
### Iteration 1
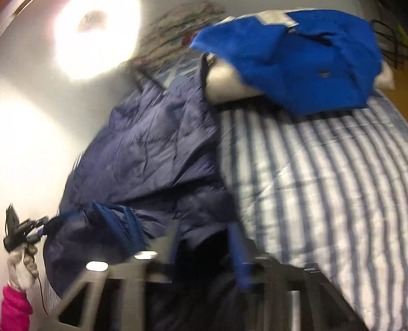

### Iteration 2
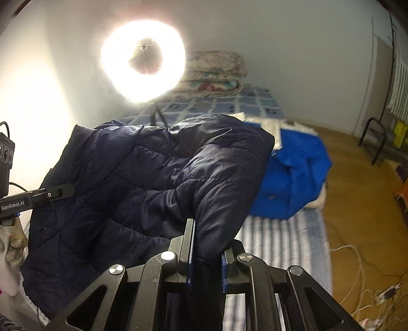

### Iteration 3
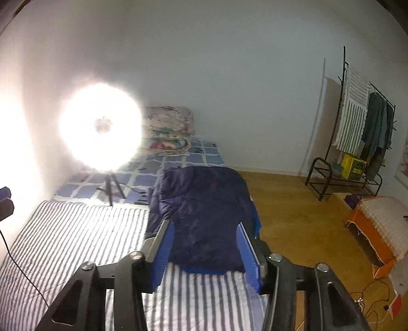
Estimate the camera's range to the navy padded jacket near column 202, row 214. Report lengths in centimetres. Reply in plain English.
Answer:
That's 39.2 cm.
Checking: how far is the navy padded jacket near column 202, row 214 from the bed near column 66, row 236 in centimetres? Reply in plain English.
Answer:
Approximately 46.8 cm.
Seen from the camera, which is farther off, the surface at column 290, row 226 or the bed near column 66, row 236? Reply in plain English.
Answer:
Farther: the surface at column 290, row 226
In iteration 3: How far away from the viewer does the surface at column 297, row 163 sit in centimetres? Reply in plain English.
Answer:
I'd estimate 186.0 cm.
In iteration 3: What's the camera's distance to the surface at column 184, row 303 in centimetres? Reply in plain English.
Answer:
Close to 30.5 cm.
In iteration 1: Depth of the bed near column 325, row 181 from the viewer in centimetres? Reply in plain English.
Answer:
Somewhere near 12.9 cm.
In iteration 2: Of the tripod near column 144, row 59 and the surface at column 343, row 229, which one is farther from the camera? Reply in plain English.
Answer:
Probably the surface at column 343, row 229.
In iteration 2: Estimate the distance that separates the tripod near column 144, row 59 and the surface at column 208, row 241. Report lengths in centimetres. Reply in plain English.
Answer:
Looks like 55.6 cm.
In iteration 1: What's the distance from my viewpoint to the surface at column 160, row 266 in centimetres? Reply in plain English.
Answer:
6.6 cm or so.
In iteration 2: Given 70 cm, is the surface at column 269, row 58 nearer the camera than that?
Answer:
no
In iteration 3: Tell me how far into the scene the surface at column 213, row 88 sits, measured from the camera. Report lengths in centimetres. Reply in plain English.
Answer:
Looks like 146.3 cm.
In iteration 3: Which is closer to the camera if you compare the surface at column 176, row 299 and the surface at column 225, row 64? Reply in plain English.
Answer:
The surface at column 176, row 299 is nearer the lens.
